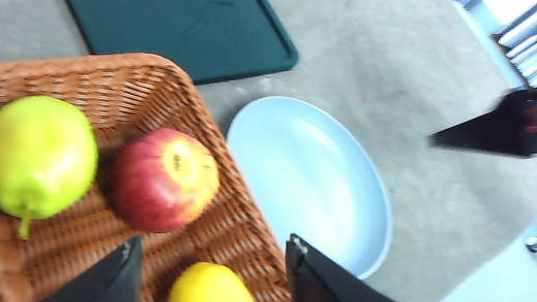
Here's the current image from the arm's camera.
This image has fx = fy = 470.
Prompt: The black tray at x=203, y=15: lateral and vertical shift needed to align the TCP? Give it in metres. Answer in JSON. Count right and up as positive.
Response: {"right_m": -0.013, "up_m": 0.035}

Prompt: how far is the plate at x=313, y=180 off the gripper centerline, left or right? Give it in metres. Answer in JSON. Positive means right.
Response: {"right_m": 0.105}

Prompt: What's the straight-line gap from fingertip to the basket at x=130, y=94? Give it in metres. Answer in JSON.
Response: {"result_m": 0.277}

